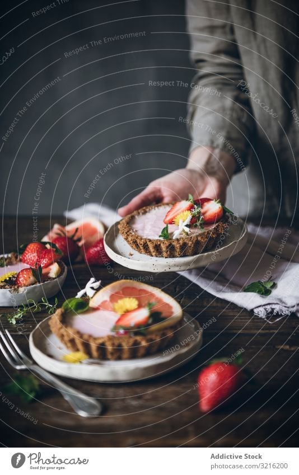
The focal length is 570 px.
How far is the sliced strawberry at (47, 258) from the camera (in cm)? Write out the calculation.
Edge pixels: (37, 265), (59, 251)
Real size ≈ 2.7 cm
Apparent size = √((59 − 37)² + (265 − 251)²) = 26 px
Depth = focal length × real size / apparent size = 570 × 2.7 / 26 = 59.2 cm
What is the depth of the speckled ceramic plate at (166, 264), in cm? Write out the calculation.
Edge pixels: (104, 249), (246, 243)
Real size ≈ 14.6 cm
Apparent size = √((246 − 104)² + (249 − 243)²) = 142 px
Depth = focal length × real size / apparent size = 570 × 14.6 / 142 = 58.6 cm
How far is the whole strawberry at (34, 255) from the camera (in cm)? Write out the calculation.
Edge pixels: (39, 242), (26, 264)
Real size ≈ 2.7 cm
Apparent size = √((39 − 26)² + (264 − 242)²) = 26 px
Depth = focal length × real size / apparent size = 570 × 2.7 / 26 = 59.2 cm
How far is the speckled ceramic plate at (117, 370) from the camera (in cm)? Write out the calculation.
Edge pixels: (28, 348), (202, 343)
Real size ≈ 13.8 cm
Apparent size = √((202 − 28)² + (348 − 343)²) = 174 px
Depth = focal length × real size / apparent size = 570 × 13.8 / 174 = 45.2 cm
